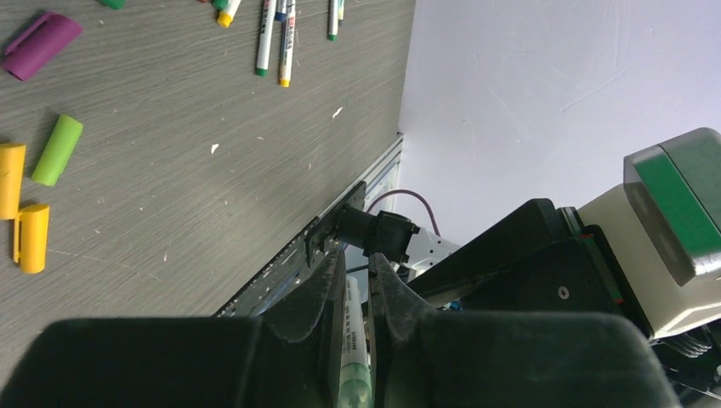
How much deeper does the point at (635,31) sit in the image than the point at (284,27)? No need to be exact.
22 cm.
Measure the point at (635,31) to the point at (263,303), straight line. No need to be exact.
71 cm.
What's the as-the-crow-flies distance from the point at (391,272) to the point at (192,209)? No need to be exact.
28 cm.
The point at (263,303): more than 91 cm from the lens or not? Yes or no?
No.
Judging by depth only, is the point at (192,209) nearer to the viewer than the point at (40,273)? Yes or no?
No.
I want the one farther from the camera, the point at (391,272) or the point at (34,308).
The point at (34,308).
